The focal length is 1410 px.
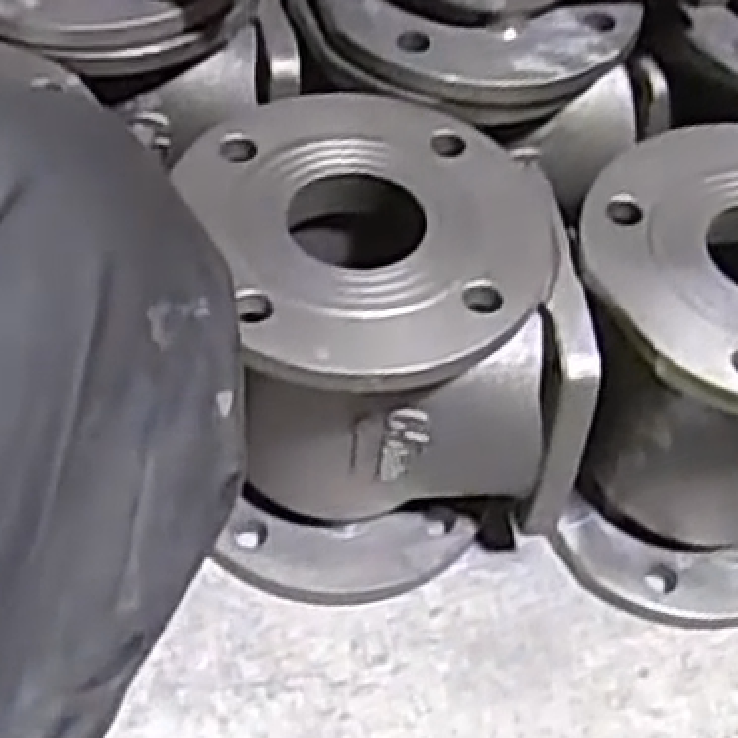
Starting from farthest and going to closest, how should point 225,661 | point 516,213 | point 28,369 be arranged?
point 225,661 → point 516,213 → point 28,369

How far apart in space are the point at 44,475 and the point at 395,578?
0.458 m

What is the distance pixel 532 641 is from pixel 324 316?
0.768 ft

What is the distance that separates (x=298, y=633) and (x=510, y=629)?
4.38 inches

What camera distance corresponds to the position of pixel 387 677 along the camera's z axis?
0.721 metres

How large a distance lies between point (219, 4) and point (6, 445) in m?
0.450

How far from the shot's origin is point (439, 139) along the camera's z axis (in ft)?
2.229

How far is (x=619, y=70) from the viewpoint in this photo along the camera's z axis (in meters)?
0.759

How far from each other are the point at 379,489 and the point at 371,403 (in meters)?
0.074

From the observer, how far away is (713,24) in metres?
0.706

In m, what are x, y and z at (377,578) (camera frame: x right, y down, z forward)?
(0.005, 0.111, 0.750)

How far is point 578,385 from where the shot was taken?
633 millimetres

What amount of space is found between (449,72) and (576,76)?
0.069 meters

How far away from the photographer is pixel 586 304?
0.647m

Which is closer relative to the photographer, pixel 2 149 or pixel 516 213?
pixel 2 149

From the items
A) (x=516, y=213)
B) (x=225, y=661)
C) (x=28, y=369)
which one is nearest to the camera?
(x=28, y=369)

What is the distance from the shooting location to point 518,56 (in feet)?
2.291

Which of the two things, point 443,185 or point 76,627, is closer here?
point 76,627

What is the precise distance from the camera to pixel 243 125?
68.9 centimetres

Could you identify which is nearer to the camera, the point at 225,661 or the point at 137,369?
the point at 137,369

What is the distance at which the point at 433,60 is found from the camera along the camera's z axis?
691 mm

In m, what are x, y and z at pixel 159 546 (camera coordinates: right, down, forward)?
(-0.050, 0.042, 0.336)

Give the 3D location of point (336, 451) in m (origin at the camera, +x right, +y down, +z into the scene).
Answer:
(-0.016, 0.040, 0.681)
